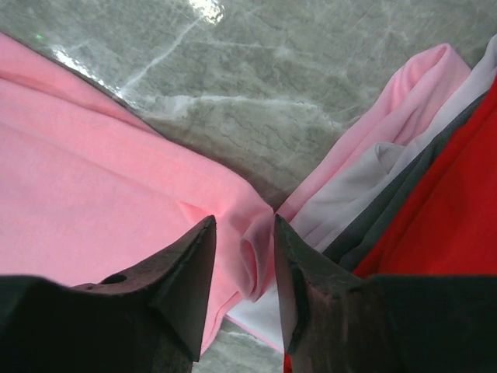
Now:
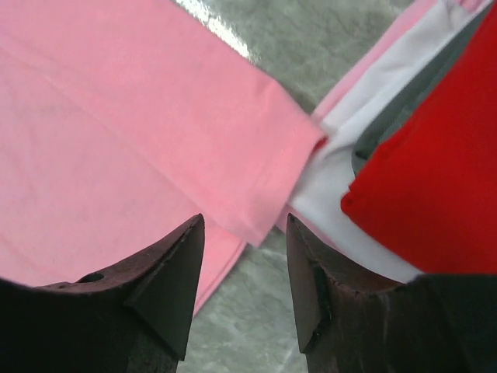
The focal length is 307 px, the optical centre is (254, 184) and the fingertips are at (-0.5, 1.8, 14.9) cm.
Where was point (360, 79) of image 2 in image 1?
[301, 209]
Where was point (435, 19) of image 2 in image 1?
[365, 167]
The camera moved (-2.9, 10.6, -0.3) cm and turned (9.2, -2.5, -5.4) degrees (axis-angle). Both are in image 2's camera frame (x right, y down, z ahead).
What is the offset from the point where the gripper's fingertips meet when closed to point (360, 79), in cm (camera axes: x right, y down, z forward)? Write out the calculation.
Same point in image 1: (301, 209)
Lens distortion: small
Corrected for the turn = (301, 209) rotated by (-9.2, 2.5, 5.4) degrees = (311, 265)
Shift in y = 265 - 79 = 186 px
Pixels from centre = 265 - 184 = 81 px
Depth = (focal length × move down - pixels from centre × move ahead) / shift = (307 × 10.6 - 81 × (-0.3)) / 186 = (3254.2 - (-24.3)) / 186 = 3278.5 / 186 = 17.6 cm
Right of the camera = (x - centre x) × depth / focal length = (360 - 254) × 17.6 / 307 = 6.1 cm
Down from the camera = (y - centre y) × depth / focal length = (79 - 184) × 17.6 / 307 = -6.0 cm
From the fingertips = (right, down, depth) - fingertips = (6.1, -6.0, 17.6) - (-0.5, 1.8, 14.9) = (6.6, -7.8, 2.7) cm
Between the fingers? no
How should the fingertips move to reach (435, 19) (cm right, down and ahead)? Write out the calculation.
Same point in image 1: (365, 167)
Lens distortion: small
Corrected for the turn = (365, 167) rotated by (-9.2, 2.5, 5.4) degrees = (380, 228)
Shift in y = 228 - 19 = 209 px
Pixels from centre = 228 - 184 = 44 px
Depth = (focal length × move down - pixels from centre × move ahead) / shift = (307 × 10.6 - 44 × (-0.3)) / 209 = (3254.2 - (-13.2)) / 209 = 3267.4 / 209 = 15.6 cm
Right of the camera ≈ 9.3 cm
Down from the camera ≈ -8.5 cm
From the fingertips = (right, down, depth) - fingertips = (9.3, -8.5, 15.6) - (-0.5, 1.8, 14.9) = (9.8, -10.3, 0.7) cm
Between the fingers? no
